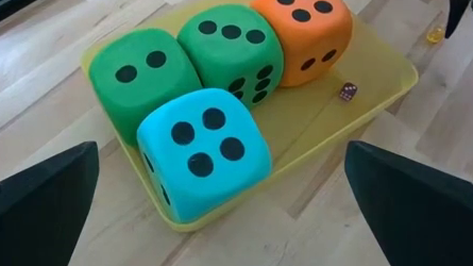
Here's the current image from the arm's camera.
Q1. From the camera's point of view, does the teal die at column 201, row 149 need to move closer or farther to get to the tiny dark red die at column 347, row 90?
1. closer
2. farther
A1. 2

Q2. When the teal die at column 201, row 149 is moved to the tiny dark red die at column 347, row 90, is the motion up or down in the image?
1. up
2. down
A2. 1

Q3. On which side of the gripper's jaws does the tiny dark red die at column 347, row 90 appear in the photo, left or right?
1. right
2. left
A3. 1

